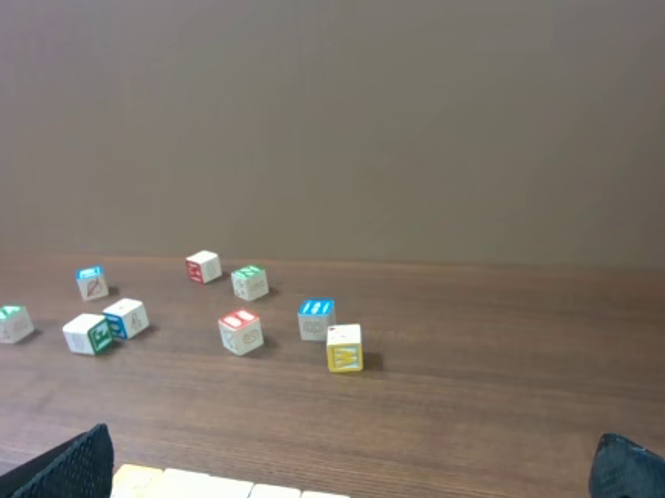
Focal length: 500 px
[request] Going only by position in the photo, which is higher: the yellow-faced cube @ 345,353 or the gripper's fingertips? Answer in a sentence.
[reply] In the photo, the yellow-faced cube @ 345,353 appears higher than the gripper's fingertips.
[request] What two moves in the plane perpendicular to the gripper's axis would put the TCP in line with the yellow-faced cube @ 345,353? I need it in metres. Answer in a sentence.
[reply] It's 0.01 metres to the left and 0.17 metres down in the gripper's frame.
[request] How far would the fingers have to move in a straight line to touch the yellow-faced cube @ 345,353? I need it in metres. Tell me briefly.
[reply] 0.33 metres in a straight line.
